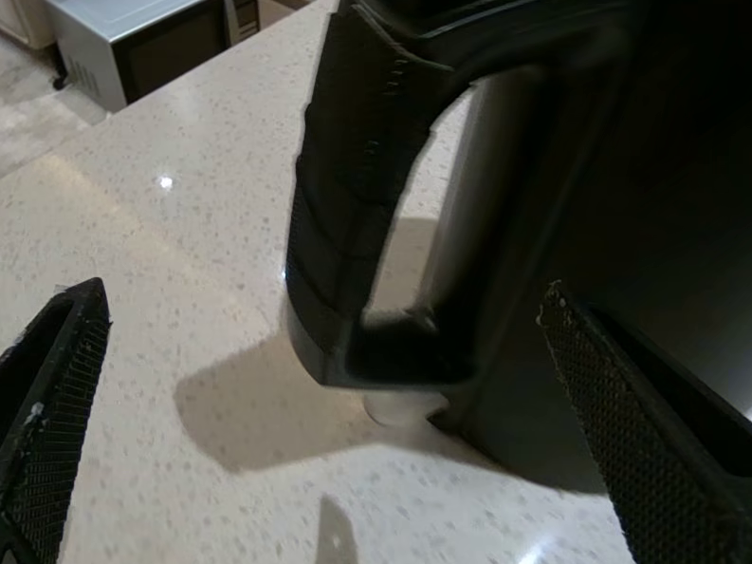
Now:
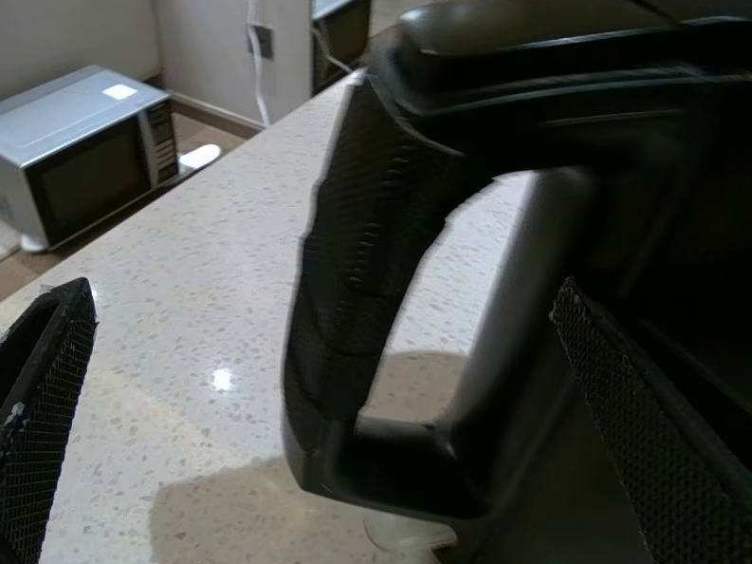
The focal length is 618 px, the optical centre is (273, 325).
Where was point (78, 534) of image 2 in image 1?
[164, 279]
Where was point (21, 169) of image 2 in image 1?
[109, 45]
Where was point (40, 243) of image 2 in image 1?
hidden
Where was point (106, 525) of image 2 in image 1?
[185, 275]
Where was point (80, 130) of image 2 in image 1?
[166, 7]
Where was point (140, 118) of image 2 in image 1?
out of view
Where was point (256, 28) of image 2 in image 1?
out of view
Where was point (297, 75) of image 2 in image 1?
out of view
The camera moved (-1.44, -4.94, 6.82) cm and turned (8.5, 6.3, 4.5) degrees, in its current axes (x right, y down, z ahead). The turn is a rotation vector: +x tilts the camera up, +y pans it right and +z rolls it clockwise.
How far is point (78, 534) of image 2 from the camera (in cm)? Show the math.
In image 1: (164, 279)
Lens distortion: small
Corrected for the turn = (164, 279) rotated by (-8.5, -6.3, -4.5) degrees = (92, 383)
Disparity in y = 383 − 534 = -151 px
Pixels from centre = 383 − 325 = 58 px
Depth = (focal length × move down − pixels from centre × move ahead) ÷ disparity = (618 × (-4.94) − 58 × 6.82) ÷ (-151) = (-3052.92 − 395.56) ÷ (-151) = -3448.48 ÷ (-151) = 22.8 cm
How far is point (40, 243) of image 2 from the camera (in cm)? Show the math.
In image 1: hidden, so can't triangulate
Depth ≈ 156.1 cm
